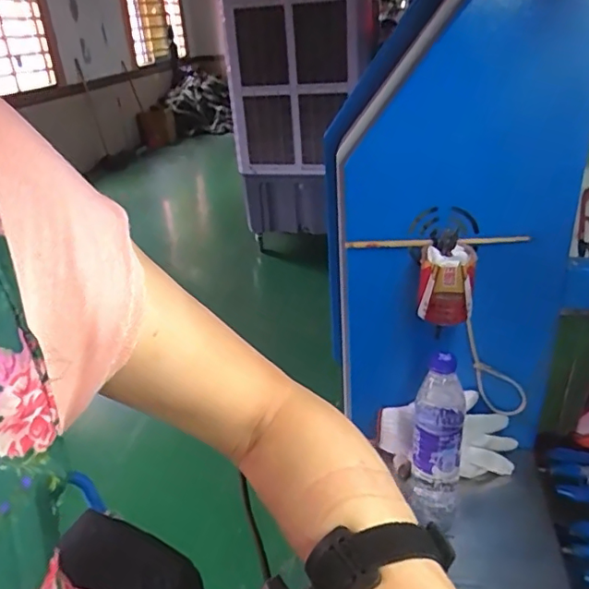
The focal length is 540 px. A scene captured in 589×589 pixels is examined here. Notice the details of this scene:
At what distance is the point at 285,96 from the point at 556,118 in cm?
224.1

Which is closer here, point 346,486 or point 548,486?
point 346,486

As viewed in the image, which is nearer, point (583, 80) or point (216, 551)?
point (583, 80)

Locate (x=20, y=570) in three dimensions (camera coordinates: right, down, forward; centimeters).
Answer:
(-9.0, 9.1, 17.7)

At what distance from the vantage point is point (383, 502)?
0.290 m

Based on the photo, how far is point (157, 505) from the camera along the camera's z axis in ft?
4.676

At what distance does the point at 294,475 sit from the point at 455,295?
39.6cm

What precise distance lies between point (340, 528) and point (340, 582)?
0.025 metres

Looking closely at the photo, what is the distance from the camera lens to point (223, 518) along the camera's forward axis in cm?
141.6

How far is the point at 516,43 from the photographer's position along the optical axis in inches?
24.55

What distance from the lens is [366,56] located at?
97.23 inches

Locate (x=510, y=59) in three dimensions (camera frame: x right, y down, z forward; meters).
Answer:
(0.266, -0.289, 0.661)

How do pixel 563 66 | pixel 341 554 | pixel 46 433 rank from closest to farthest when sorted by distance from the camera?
pixel 46 433
pixel 341 554
pixel 563 66

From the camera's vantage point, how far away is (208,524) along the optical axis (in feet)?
4.645

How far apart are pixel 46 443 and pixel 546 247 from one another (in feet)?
2.127

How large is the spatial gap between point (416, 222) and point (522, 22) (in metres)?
0.254

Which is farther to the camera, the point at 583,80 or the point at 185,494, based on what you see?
the point at 185,494

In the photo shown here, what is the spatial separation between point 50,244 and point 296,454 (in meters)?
0.180

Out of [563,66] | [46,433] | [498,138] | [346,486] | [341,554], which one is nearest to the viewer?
[46,433]

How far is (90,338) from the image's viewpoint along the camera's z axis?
0.245 meters

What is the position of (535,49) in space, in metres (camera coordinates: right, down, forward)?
(0.279, -0.283, 0.621)

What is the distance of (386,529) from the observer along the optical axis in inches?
10.89

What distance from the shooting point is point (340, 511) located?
286mm
